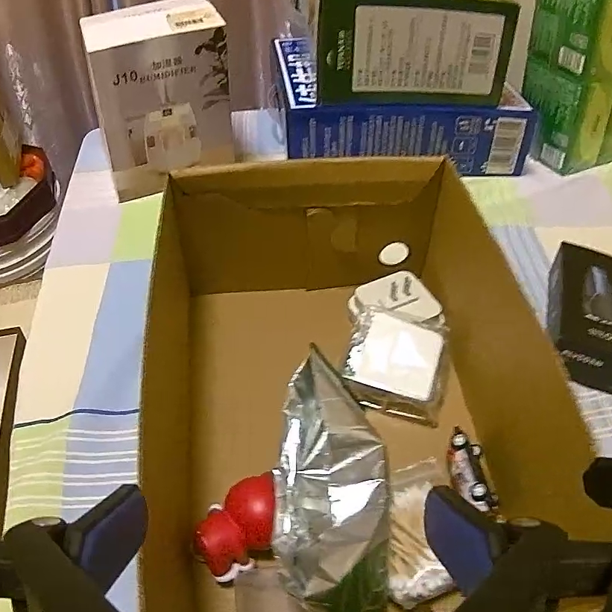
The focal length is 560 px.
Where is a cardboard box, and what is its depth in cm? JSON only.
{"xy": [478, 138], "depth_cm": 55.0}
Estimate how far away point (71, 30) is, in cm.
124.3
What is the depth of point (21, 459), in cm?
37.7
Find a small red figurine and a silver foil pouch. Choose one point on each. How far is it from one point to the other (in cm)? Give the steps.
Small red figurine: at (237, 528), depth ≈ 31.0 cm
Silver foil pouch: at (332, 471), depth ≈ 30.4 cm
Gap in the image plane ≈ 6.4 cm
Depth gap = 31.0 - 30.4 = 0.6 cm
Straight-line distance = √(gap in the image plane² + depth gap²) = √(6.4² + 0.6²) = 6.4 cm
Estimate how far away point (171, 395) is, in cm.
33.3
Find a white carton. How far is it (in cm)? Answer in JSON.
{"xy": [154, 57], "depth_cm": 45.0}
